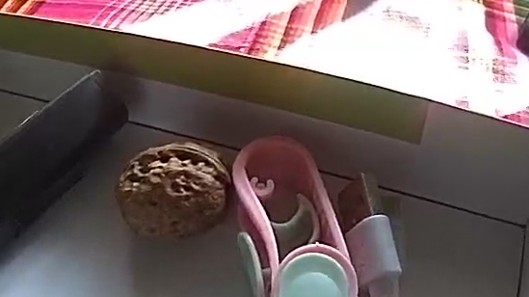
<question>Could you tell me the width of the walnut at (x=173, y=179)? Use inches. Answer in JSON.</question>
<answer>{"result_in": 1.1}</answer>
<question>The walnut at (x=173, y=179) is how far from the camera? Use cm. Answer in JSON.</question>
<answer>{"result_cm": 13.9}</answer>
